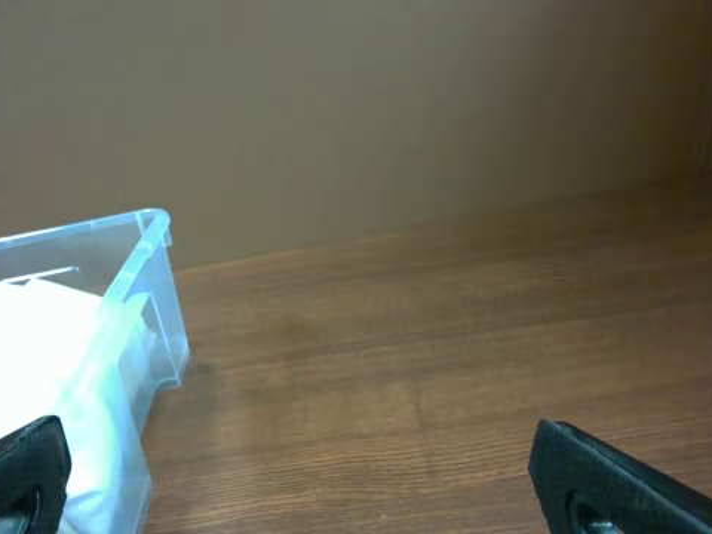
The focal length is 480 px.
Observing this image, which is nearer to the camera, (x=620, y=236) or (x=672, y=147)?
(x=620, y=236)

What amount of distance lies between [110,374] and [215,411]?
12.2 centimetres

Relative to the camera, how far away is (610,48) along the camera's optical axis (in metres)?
0.556

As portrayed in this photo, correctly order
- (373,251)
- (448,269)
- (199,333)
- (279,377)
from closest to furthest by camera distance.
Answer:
(279,377) → (199,333) → (448,269) → (373,251)

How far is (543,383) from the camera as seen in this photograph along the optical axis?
0.357 m

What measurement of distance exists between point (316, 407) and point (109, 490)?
15.5 centimetres

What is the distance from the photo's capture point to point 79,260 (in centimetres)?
41.7

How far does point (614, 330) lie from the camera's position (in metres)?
0.403

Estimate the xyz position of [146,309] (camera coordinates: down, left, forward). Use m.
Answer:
(0.032, 0.158, 0.348)

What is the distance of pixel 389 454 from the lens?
0.315m

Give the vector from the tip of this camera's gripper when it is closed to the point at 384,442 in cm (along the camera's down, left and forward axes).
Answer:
(8.3, -2.8, 23.0)

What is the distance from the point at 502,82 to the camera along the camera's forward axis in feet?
1.829

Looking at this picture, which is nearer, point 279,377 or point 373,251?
point 279,377

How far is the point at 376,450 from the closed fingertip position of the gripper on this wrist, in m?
0.242

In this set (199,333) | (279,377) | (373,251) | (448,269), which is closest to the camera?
(279,377)

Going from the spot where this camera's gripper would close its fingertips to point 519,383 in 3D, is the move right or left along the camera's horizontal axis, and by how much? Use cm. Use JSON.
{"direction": "right", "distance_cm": 12.6}

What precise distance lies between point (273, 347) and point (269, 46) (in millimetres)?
312

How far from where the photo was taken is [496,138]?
1.936ft

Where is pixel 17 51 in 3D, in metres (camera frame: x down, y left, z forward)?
(-0.222, 0.347, 0.458)

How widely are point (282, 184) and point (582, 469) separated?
529 millimetres

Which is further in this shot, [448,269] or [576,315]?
[448,269]

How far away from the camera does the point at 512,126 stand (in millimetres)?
586

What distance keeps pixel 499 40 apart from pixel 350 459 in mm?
458

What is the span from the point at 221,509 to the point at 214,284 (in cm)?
31.3

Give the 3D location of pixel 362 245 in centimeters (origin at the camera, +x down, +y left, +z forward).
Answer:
(-2.7, -0.7, 60.0)

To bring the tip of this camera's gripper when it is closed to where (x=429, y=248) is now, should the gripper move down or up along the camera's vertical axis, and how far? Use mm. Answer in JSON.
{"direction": "up", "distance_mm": 56}

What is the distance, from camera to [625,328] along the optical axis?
15.81 inches
